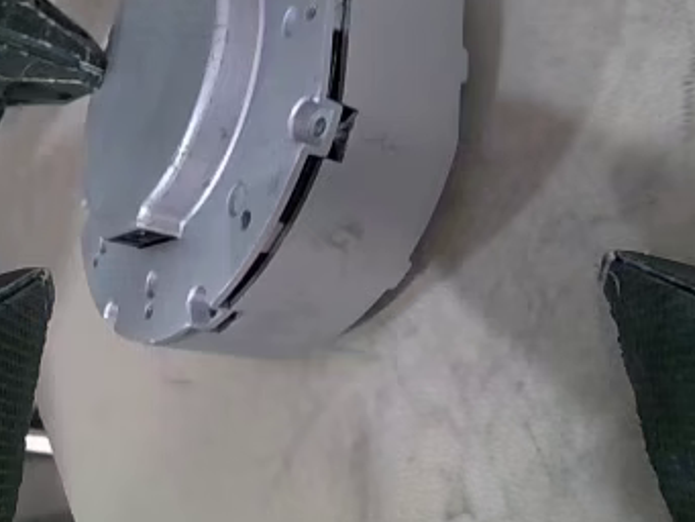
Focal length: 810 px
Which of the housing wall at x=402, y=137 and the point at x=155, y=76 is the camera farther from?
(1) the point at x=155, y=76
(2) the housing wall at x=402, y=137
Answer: 1
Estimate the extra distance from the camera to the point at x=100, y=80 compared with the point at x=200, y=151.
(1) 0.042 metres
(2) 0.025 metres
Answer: 1
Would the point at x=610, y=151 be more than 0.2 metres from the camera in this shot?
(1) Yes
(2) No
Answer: 2
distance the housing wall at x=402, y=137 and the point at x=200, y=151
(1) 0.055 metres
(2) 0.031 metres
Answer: 2
